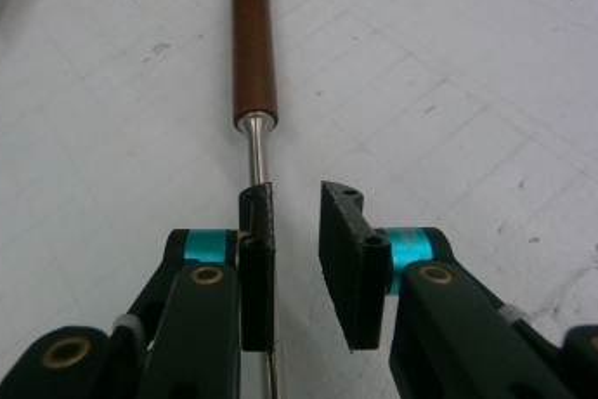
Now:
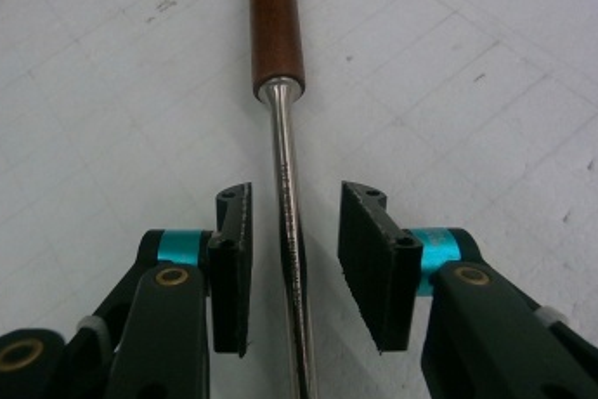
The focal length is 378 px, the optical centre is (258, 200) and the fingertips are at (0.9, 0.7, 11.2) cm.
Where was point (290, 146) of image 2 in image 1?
[264, 171]
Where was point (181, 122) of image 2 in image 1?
[172, 149]
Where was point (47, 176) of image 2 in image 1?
[54, 197]
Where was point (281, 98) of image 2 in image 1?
[257, 129]
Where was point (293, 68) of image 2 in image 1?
[267, 104]
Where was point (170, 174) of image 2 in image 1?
[162, 195]
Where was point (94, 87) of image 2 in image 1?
[96, 119]
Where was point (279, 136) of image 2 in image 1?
[255, 162]
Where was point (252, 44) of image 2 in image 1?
[233, 82]
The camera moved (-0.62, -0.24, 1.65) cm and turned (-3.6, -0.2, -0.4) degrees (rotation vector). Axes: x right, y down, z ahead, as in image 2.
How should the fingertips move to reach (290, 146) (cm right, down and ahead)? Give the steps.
In image 1: (264, 171)
Lens distortion: small
With the camera's turn undone = (264, 171) rotated by (3.6, 0.2, 0.4) degrees = (266, 147)
Parallax in x = 266 - 290 = -24 px
Pixels from centre = 266 - 258 = 8 px
Depth = (focal length × move right - pixels from centre × move ahead) / parallax = (378 × (-0.62) - 8 × 1.65) / (-24) = (-234.36 - 13.2) / (-24) = -247.56 / (-24) = 10.3 cm
Right of the camera = (x - centre x) × depth / focal length = (290 - 258) × 10.3 / 378 = 0.9 cm
Down from the camera = (y - centre y) × depth / focal length = (146 - 200) × 10.3 / 378 = -1.5 cm
Offset = (right, down, depth) - fingertips = (0.9, -1.5, 10.3) - (0.9, 0.7, 11.2) = (0.0, -2.2, -0.9) cm
Between the fingers? no
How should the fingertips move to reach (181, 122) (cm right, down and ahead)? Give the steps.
In image 1: (172, 149)
Lens distortion: small
With the camera's turn undone = (172, 149) rotated by (3.6, 0.2, 0.4) degrees = (173, 124)
Parallax in x = 173 - 181 = -8 px, too small to triangulate
Estimated depth ≈ 13.9 cm
Right of the camera = (x - centre x) × depth / focal length = (181 - 258) × 13.9 / 378 = -2.8 cm
Down from the camera = (y - centre y) × depth / focal length = (122 - 200) × 13.9 / 378 = -2.9 cm
Offset = (right, down, depth) - fingertips = (-2.8, -2.9, 13.9) - (0.9, 0.7, 11.2) = (-3.7, -3.6, 2.7) cm
Between the fingers? no
